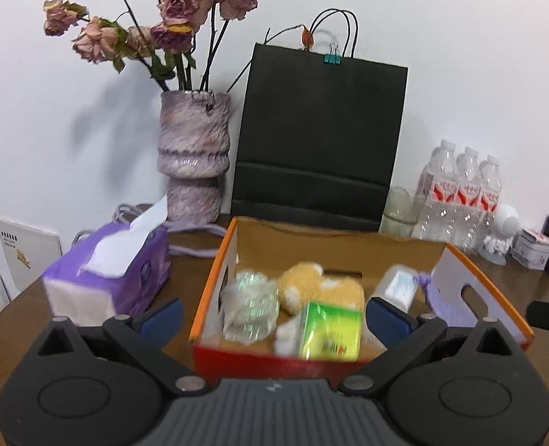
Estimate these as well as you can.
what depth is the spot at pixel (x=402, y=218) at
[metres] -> 0.517 metres
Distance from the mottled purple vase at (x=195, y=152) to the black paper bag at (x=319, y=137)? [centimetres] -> 19.8 centimetres
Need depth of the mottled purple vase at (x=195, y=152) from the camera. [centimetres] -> 43.9 centimetres
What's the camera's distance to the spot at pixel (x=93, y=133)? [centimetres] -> 56.5 centimetres
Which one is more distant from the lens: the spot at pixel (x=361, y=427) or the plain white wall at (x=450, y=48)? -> the plain white wall at (x=450, y=48)
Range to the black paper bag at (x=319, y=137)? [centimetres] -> 42.6 centimetres
